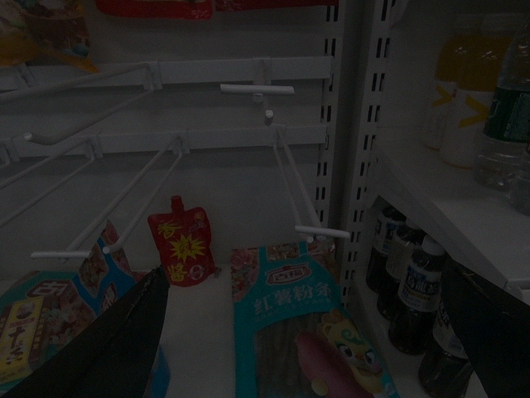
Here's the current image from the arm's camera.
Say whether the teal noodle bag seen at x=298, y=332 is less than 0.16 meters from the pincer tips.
No.

